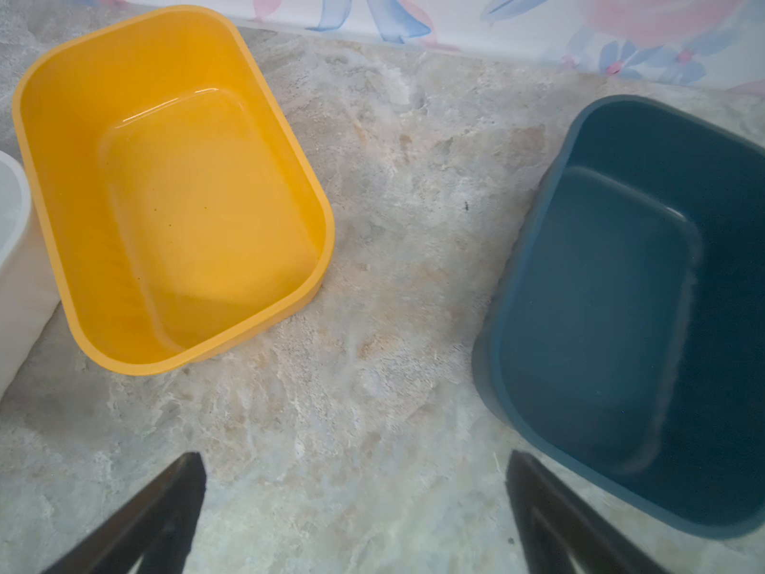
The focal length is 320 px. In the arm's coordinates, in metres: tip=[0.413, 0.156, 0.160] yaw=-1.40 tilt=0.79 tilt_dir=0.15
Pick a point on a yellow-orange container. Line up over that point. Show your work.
Yellow-orange container: at (184, 210)
Spot straight below the gripper: (348, 430)
Gap right in the picture: about -0.138 m
Gap up in the picture: about 0.162 m
Picture right, in the arm's axes = (cos(yaw), sin(yaw)) = (cos(-1.40), sin(-1.40)) = (0.170, -0.985)
Picture up, in the arm's axes = (-sin(yaw), cos(yaw)) = (0.985, 0.170)
Move = gap right * picture right + gap up * picture up = -0.138 * (0.170, -0.985) + 0.162 * (0.985, 0.170) = (0.136, 0.163) m
Target = tip + move = (0.413, 0.156) + (0.136, 0.163) = (0.549, 0.319) m
Distance to move = sqrt(0.136^2 + 0.163^2) = 0.212 m
Lined up before the move (within 0.02 m)? 0.212 >= 0.02, so no
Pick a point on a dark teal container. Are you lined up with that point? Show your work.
Dark teal container: at (643, 339)
Spot straight below the gripper: (348, 430)
Gap right in the picture: about 0.230 m
Gap up in the picture: about 0.060 m
Picture right, in the arm's axes = (cos(yaw), sin(yaw)) = (cos(-1.40), sin(-1.40)) = (0.170, -0.985)
Picture up, in the arm's axes = (-sin(yaw), cos(yaw)) = (0.985, 0.170)
Move = gap right * picture right + gap up * picture up = 0.230 * (0.170, -0.985) + 0.060 * (0.985, 0.170) = (0.098, -0.216) m
Target = tip + move = (0.413, 0.156) + (0.098, -0.216) = (0.511, -0.060) m
Distance to move = sqrt(0.098^2 + (-0.216)^2) = 0.237 m
Lined up (within 0.02 m)? 0.237 >= 0.02, so no
